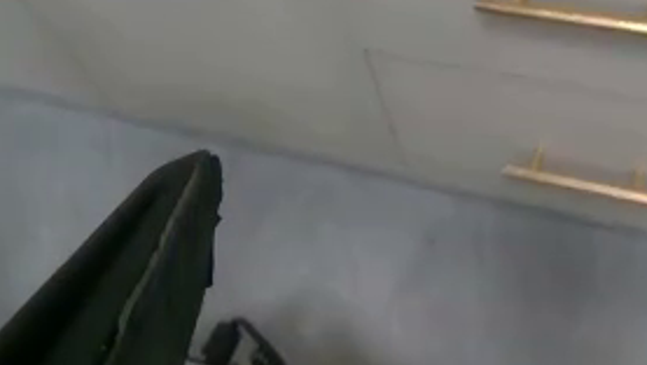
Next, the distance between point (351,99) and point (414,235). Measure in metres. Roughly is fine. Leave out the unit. 0.18
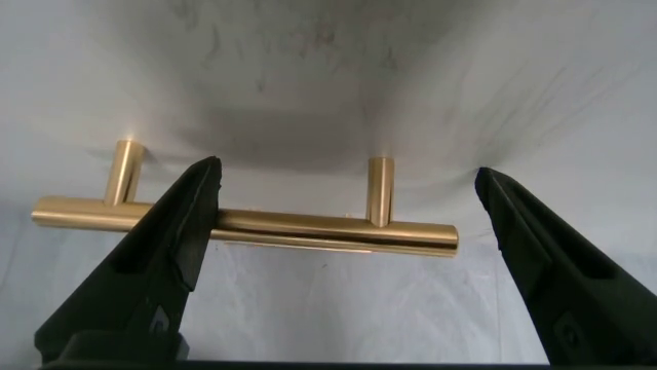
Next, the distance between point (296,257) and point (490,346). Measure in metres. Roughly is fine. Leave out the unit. 0.31
